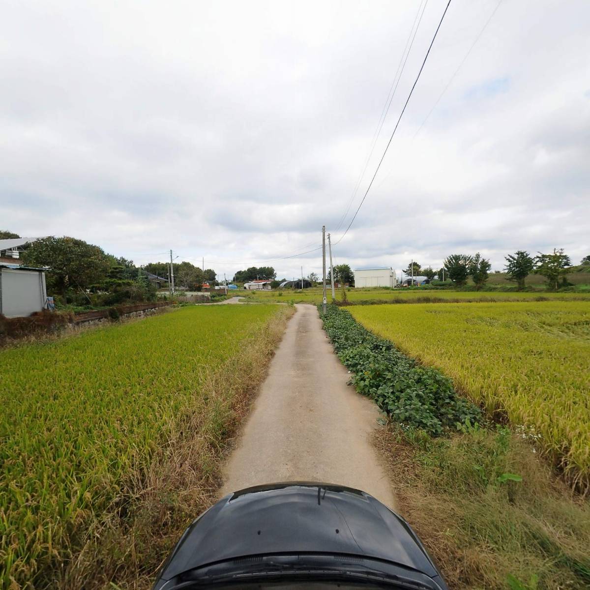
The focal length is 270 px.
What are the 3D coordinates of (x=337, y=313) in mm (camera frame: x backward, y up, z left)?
(-19281, -1337, -3004)

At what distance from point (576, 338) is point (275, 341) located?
1176 cm

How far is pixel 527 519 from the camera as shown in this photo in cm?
210

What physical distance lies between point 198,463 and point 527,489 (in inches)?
127

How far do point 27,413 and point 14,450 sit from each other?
1191 millimetres

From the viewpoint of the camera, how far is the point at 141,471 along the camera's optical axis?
2766 millimetres

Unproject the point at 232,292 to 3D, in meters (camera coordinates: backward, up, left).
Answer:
(-56.38, 0.56, 12.95)

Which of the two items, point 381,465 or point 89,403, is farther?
point 89,403

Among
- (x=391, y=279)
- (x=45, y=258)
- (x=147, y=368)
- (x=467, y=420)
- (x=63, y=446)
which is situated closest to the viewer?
(x=63, y=446)

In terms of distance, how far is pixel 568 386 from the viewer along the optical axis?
4641mm

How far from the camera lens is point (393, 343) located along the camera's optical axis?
867 cm

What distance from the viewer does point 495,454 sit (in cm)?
289

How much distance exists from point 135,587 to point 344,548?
1527mm

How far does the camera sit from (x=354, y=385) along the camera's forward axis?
20.3ft

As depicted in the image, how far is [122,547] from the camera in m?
1.95

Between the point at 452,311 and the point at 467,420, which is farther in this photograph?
the point at 452,311

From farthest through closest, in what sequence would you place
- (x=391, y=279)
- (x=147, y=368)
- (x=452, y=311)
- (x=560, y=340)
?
(x=391, y=279), (x=452, y=311), (x=560, y=340), (x=147, y=368)

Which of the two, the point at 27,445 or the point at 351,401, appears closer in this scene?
the point at 27,445

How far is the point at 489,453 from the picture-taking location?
3.01 metres

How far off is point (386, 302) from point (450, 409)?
26.7m

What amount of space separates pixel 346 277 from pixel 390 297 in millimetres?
40093

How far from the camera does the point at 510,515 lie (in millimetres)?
2160

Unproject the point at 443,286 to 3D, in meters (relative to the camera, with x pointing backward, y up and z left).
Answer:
(-55.72, 1.76, -30.36)
